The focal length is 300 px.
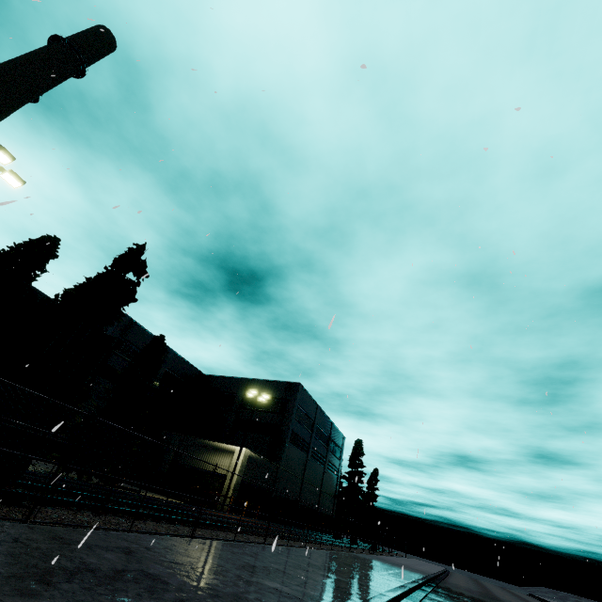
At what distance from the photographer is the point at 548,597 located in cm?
5100

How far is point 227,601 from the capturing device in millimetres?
4465

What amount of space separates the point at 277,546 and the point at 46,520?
1105cm

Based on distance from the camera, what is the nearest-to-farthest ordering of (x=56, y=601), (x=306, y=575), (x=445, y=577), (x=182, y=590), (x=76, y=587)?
(x=56, y=601) < (x=76, y=587) < (x=182, y=590) < (x=306, y=575) < (x=445, y=577)

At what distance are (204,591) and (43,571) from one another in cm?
224

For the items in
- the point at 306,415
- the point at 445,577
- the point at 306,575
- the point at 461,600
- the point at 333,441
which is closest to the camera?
the point at 306,575

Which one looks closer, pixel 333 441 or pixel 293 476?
pixel 293 476

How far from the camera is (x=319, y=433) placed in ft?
151

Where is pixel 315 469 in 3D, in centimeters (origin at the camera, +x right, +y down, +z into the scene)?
(213, 2465, 4394)

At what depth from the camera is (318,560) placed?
12469mm

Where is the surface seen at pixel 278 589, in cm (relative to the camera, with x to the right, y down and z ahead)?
(-44, 576, 602)

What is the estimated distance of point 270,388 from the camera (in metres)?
40.8

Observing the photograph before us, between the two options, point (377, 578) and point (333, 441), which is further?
point (333, 441)

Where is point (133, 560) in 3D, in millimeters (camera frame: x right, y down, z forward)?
(-2878, 4443, 5160)

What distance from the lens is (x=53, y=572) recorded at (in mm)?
3721

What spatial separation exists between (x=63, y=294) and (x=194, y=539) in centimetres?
1803

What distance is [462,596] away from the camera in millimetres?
17391

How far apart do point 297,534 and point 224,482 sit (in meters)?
7.96

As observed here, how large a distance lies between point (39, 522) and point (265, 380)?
36339 millimetres

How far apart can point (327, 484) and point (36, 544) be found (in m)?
51.5

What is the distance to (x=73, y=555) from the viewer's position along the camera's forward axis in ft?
14.9

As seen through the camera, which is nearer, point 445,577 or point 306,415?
point 445,577

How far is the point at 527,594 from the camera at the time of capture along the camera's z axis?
48062 mm
